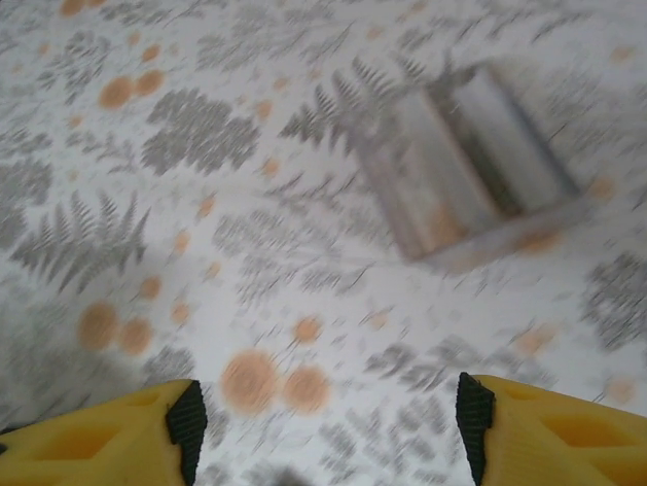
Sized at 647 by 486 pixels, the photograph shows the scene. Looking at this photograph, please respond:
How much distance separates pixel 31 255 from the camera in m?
0.376

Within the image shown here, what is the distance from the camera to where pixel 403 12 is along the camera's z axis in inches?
13.03

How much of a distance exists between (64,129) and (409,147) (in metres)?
0.361

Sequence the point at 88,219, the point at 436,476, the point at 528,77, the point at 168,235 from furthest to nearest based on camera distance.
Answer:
the point at 88,219
the point at 168,235
the point at 528,77
the point at 436,476

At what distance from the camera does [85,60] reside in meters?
0.444

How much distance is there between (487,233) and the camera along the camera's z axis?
0.257 m

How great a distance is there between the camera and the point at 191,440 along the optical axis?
87 millimetres

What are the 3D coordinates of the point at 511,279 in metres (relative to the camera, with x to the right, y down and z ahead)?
(0.115, 0.022, 0.244)

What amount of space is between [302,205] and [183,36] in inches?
9.59

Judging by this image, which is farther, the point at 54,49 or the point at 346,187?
the point at 54,49

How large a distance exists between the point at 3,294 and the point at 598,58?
1.723ft

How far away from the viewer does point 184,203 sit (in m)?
0.339

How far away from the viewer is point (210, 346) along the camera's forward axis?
0.957 ft

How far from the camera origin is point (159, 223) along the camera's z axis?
34.0cm

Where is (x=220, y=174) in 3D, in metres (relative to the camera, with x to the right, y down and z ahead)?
(-0.086, -0.057, 0.336)

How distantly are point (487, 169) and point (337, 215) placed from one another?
0.107 m

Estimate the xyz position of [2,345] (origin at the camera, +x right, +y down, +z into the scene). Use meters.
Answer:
(-0.284, 0.090, 0.353)

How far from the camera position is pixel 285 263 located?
29.4 cm

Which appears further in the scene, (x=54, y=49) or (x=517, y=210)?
(x=54, y=49)

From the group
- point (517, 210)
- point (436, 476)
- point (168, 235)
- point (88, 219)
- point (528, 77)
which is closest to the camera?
point (436, 476)

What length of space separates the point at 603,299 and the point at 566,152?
9.6cm

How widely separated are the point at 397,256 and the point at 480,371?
86 mm

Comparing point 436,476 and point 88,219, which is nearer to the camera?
point 436,476
